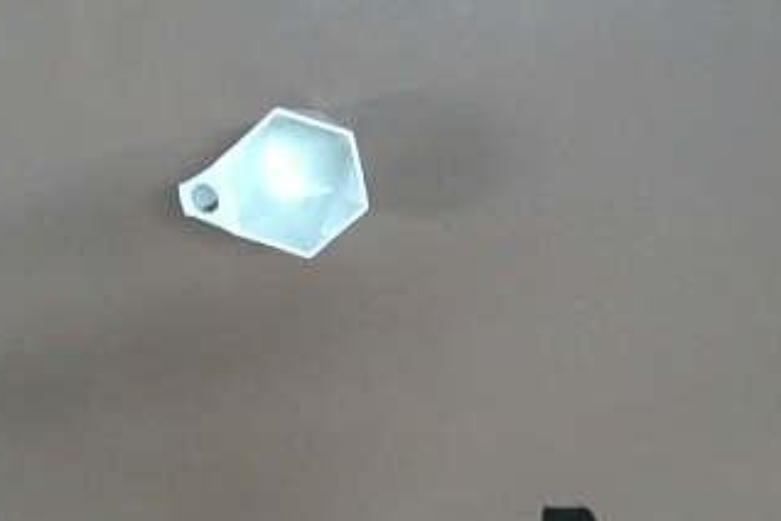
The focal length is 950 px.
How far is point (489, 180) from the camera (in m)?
0.62
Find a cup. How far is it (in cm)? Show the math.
Position in the image: (281, 188)
Opposite edges: (231, 234), (352, 134)
Size in the image = √((352 - 231)² + (234 - 134)²) = 157 px
Real size ≈ 10.2 cm
Depth = focal length × real size / size in the image = 950 × 10.2 / 157 = 61.7 cm
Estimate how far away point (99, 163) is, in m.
0.64
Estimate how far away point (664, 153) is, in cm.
61.3
